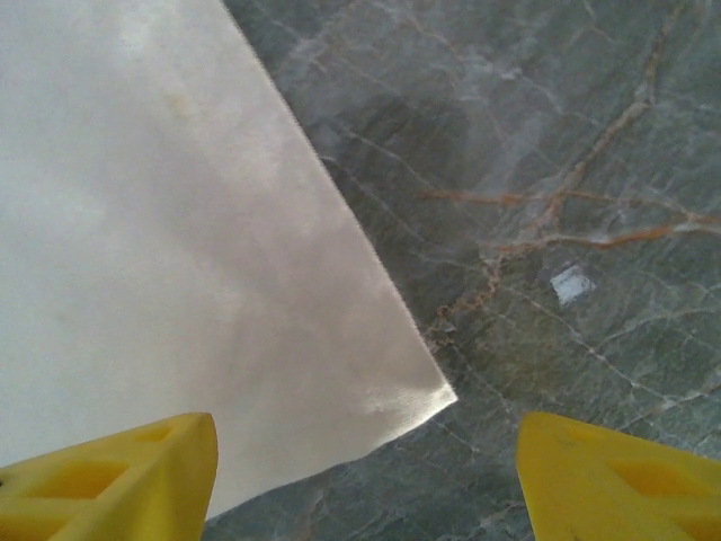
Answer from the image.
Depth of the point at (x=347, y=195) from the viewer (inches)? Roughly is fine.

~4 inches

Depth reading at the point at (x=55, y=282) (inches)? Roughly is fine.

~4 inches

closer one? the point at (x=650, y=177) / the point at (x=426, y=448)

The point at (x=650, y=177)

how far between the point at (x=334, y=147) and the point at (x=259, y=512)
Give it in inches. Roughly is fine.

~4 inches

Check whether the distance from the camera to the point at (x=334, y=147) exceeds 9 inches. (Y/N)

N

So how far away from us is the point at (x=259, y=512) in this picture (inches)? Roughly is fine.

~5 inches

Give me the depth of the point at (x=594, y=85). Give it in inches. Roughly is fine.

~4 inches

